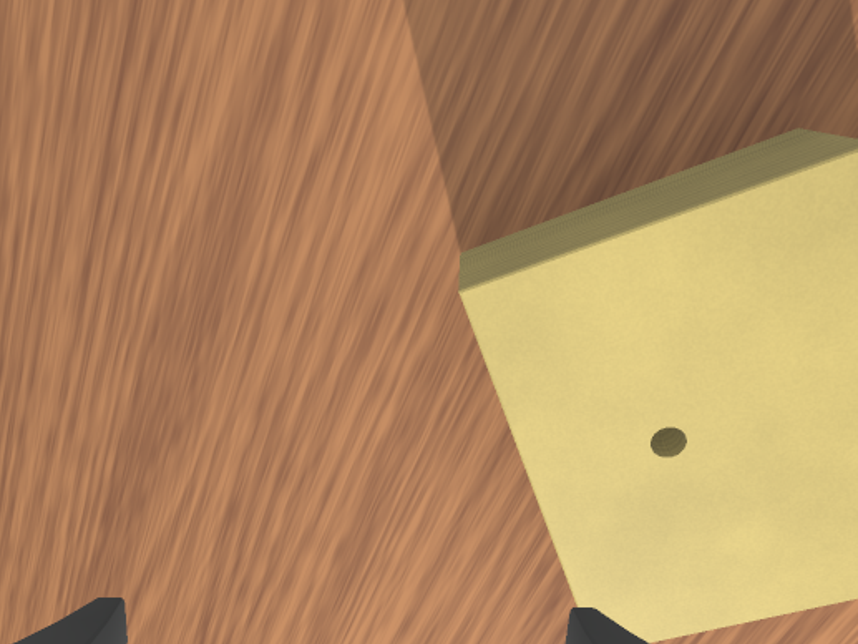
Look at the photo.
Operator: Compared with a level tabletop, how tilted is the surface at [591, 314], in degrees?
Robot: 0
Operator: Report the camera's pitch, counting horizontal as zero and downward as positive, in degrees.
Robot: 71
